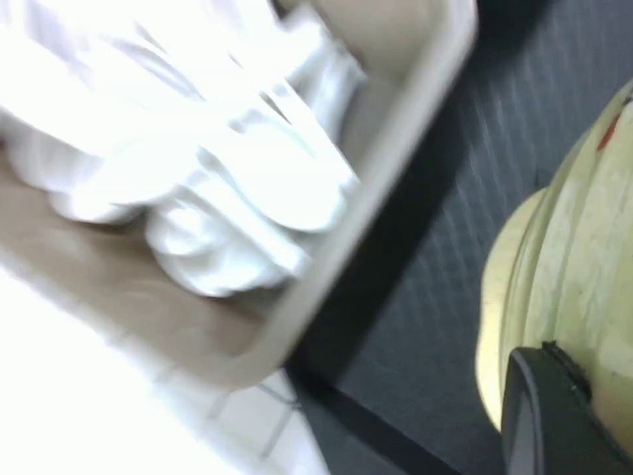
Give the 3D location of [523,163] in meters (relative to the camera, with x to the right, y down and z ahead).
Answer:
(0.123, -0.044, 0.350)

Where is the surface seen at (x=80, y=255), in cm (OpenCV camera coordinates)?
(-12.3, 1.0, 31.7)

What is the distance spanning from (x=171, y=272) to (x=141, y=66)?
0.394 feet

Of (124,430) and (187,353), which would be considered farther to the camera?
(124,430)

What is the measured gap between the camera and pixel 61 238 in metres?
0.323

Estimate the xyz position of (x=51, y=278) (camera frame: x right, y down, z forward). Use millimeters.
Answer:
(-125, 19, 289)

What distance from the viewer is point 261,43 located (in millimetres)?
344

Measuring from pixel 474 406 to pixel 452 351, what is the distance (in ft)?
0.110

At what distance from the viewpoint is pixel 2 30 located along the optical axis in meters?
0.355

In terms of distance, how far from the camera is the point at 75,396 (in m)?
0.397

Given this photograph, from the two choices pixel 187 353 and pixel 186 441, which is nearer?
pixel 187 353

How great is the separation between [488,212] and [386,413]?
0.135m

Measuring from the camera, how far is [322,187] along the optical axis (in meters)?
0.325

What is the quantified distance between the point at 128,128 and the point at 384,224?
0.158m

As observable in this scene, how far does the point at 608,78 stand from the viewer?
0.342 metres

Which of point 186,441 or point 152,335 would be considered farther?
point 186,441

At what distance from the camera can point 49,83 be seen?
14.14 inches

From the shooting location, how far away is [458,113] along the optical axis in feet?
1.184

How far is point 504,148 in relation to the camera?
0.353 m

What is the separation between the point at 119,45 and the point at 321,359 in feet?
0.718

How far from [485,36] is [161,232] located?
226 mm
